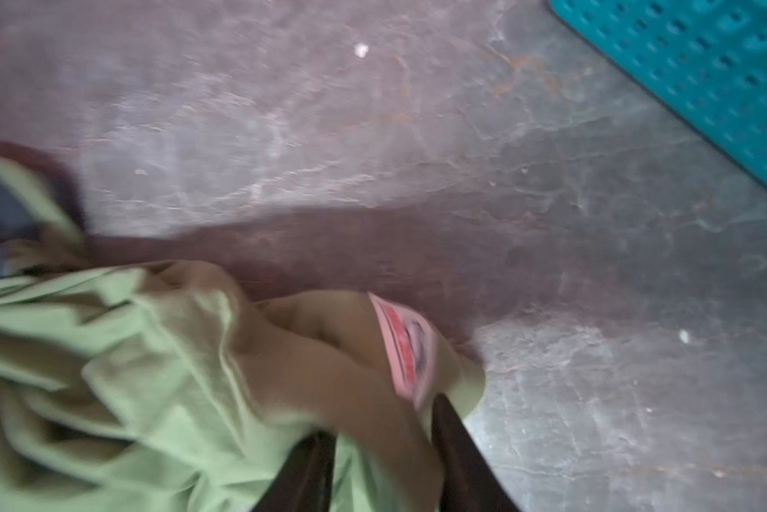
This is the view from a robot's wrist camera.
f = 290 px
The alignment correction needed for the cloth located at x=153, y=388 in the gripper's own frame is 4.4 inches to the left and 1.3 inches down.
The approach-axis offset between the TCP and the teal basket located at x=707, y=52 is 2.7 inches.
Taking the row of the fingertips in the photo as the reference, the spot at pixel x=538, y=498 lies below it.
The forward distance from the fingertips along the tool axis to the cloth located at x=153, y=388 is 1.5 inches.
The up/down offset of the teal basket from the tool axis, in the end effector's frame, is 4.0 inches up.
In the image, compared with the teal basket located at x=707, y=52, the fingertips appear lower.
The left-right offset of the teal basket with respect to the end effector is 5.0 inches to the right.
